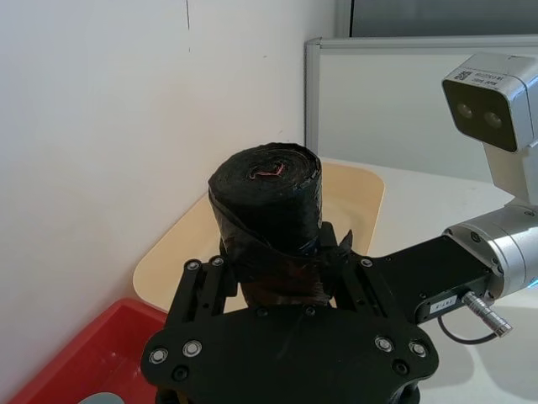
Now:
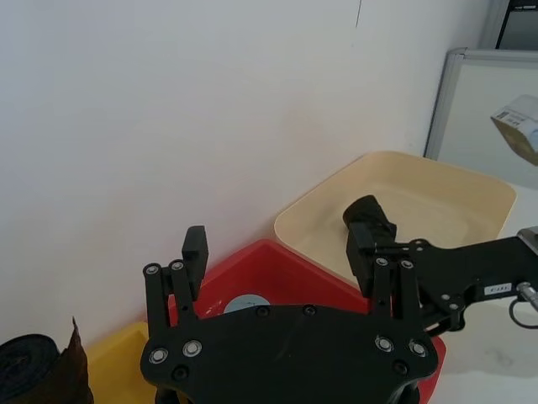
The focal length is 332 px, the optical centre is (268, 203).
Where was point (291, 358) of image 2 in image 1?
on the gripper
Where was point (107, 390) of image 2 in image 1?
out of view
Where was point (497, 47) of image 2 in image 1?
[350, 35]
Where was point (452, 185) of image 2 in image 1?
[329, 181]
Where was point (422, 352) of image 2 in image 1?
on the gripper
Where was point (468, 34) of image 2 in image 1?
[322, 23]
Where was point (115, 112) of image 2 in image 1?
out of view
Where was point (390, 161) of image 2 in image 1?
hidden
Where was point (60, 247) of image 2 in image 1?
out of view
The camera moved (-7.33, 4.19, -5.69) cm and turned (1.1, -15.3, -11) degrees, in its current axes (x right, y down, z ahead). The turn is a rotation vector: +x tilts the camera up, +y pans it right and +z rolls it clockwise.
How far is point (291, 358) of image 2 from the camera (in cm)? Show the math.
Same point in image 1: it moves with the camera, so can't triangulate
Depth by eye ≈ 9.9 cm
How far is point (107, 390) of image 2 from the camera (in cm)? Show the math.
Same point in image 1: out of view, so can't triangulate
Depth by eye ≈ 31.4 cm
